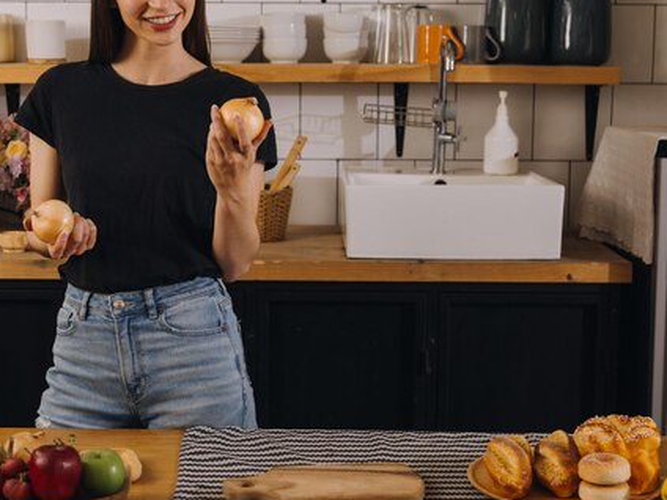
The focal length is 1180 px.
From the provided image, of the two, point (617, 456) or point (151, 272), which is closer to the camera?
point (617, 456)

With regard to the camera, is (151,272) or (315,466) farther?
(151,272)

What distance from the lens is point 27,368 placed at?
10.4ft

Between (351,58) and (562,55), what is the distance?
24.6 inches

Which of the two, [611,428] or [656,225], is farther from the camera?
[656,225]

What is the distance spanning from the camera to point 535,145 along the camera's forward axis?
369 cm

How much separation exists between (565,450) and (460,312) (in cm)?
158

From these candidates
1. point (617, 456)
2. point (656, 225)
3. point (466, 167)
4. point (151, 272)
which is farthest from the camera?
point (466, 167)

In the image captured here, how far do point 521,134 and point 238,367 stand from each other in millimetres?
1941

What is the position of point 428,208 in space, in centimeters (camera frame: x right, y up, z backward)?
(25, 11, -306)

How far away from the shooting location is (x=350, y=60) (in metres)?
3.52

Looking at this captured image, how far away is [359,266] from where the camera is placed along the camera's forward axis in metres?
3.09

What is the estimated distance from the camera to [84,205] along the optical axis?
1947mm

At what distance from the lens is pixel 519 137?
145 inches

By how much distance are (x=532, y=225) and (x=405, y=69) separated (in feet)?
2.22

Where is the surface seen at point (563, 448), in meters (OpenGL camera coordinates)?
(0.30, -0.26, -1.56)

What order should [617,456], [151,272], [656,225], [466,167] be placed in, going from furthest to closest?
[466,167] → [656,225] → [151,272] → [617,456]

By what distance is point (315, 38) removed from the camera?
364cm

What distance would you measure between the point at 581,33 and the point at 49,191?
1932mm

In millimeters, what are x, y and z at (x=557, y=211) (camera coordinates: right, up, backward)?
(584, 101, -3064)

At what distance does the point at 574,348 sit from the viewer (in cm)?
317

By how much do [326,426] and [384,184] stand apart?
0.68 m

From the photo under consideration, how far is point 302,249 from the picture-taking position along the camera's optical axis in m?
3.27
